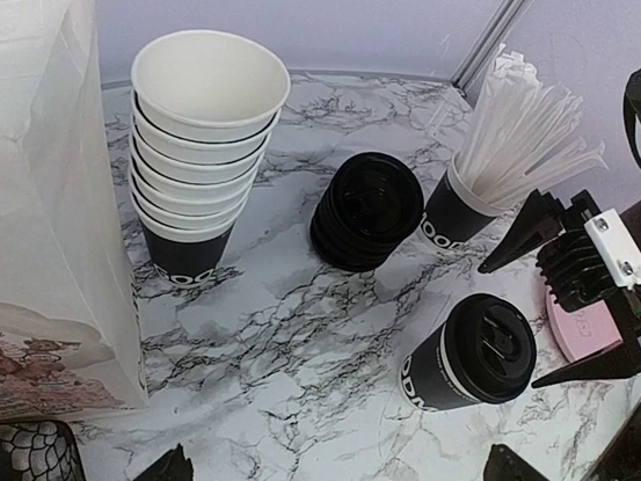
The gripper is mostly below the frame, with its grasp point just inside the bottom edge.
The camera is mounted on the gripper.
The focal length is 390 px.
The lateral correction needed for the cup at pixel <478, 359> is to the right.
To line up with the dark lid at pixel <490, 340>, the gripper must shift right.
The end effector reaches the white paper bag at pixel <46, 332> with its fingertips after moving 11.8 centimetres left, 1.0 centimetres up and 4.4 centimetres forward.
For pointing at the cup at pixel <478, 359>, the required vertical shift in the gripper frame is down.
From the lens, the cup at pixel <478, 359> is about 25.7 centimetres away.
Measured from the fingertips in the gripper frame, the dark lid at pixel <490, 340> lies 11.3 centimetres right, 7.2 centimetres down and 16.1 centimetres forward.
